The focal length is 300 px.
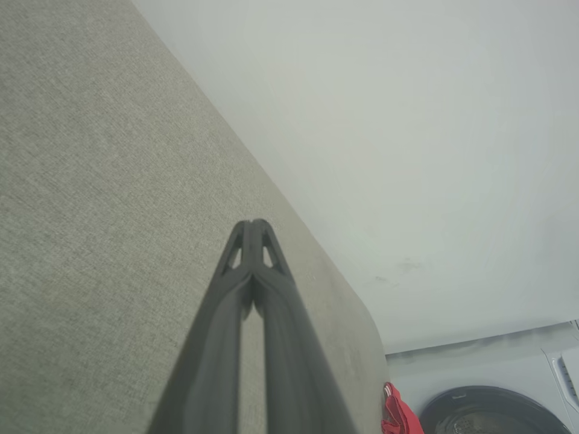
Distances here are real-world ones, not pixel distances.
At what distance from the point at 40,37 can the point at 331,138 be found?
1.772 feet

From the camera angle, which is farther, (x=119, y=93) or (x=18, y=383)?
(x=119, y=93)

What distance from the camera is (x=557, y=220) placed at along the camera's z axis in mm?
810

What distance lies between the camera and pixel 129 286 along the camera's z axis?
0.190 meters

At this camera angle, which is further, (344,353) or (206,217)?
(344,353)

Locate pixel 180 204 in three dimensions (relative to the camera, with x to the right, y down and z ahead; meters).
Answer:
(-0.099, -0.012, 0.261)

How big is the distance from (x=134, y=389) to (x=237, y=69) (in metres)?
0.554

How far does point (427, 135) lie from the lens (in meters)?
0.653

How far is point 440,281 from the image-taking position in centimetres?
96.8

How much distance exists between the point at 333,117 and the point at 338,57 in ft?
0.384

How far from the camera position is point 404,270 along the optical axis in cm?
93.9

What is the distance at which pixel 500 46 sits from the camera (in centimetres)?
54.0

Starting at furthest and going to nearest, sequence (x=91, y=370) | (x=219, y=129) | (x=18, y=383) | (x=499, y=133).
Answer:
1. (x=499, y=133)
2. (x=219, y=129)
3. (x=91, y=370)
4. (x=18, y=383)

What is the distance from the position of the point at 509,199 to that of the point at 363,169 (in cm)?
38.6

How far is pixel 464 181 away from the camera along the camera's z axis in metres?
0.729

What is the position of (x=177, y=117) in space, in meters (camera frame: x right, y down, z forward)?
(-0.123, -0.109, 0.311)

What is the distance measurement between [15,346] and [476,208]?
0.895m

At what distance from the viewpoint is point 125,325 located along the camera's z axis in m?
0.179

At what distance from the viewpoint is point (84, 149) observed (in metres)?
0.194

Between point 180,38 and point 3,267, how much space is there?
1.760 feet

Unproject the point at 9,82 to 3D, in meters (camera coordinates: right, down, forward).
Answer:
(-0.175, -0.085, 0.162)

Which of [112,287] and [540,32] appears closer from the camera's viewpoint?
[112,287]

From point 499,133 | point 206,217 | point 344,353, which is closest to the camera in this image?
point 206,217
